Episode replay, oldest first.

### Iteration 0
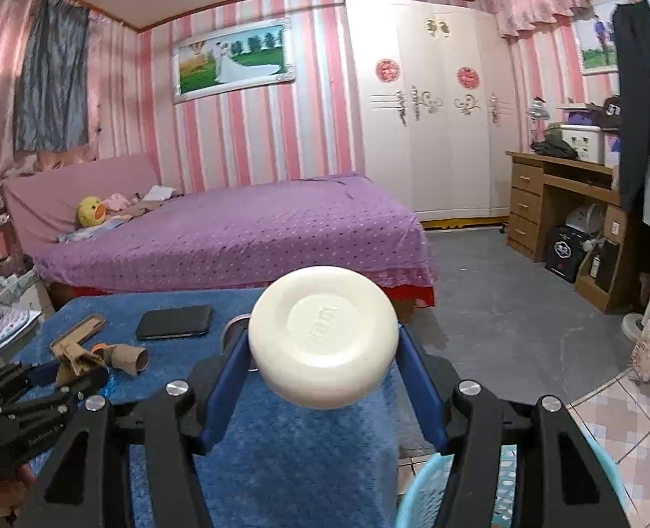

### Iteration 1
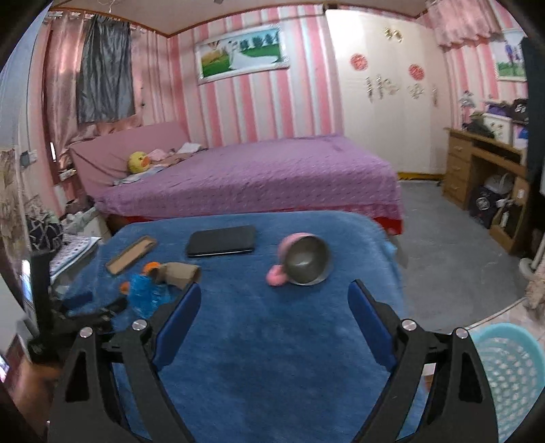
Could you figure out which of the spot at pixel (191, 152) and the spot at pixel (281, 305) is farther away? The spot at pixel (191, 152) is further.
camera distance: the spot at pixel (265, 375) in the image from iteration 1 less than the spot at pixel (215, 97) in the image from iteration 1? Yes
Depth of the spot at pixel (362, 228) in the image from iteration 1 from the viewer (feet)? I'd say 1.4 feet.
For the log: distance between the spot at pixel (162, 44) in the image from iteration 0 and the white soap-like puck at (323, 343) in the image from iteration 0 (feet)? Somewhere around 12.2 feet.
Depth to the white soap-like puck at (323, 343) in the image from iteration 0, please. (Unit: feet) That's 0.3 feet.
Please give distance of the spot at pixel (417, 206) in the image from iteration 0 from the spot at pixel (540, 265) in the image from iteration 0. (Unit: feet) ~3.8 feet
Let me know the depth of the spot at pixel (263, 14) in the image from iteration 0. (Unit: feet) 7.3 feet.
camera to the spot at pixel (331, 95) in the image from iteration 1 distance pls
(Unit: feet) About 7.8 feet.
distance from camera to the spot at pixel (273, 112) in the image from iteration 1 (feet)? The camera is 8.5 feet from the spot at pixel (273, 112) in the image from iteration 1.
